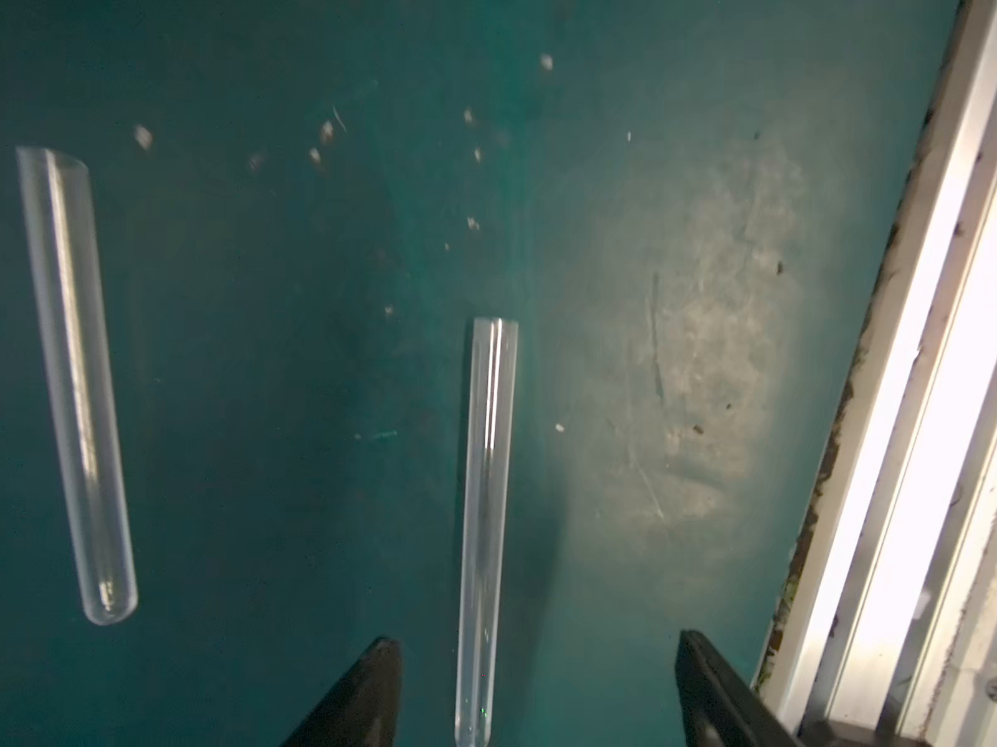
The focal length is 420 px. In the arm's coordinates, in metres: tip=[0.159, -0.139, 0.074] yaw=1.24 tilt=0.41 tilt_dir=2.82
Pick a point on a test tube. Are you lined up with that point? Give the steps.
Test tube: at (56, 190)
Where the gripper would land: (538, 533)
Offset right in the picture ~ -0.165 m
Offset up in the picture ~ 0.117 m
Picture right, in the arm's axes = (cos(yaw), sin(yaw)) = (cos(1.24), sin(1.24)) = (0.325, 0.946)
Picture up, in the arm's axes = (-sin(yaw), cos(yaw)) = (-0.946, 0.325)
Move = offset right * picture right + offset up * picture up = -0.165 * (0.325, 0.946) + 0.117 * (-0.946, 0.325) = (-0.164, -0.118) m
Goal = tip + move = (0.159, -0.139) + (-0.164, -0.118) = (-0.005, -0.257) m
Length of the move = sqrt((-0.164)**2 + (-0.118)**2) = 0.202 m
Lined up (within 0.02 m)? 0.202 >= 0.02, so no
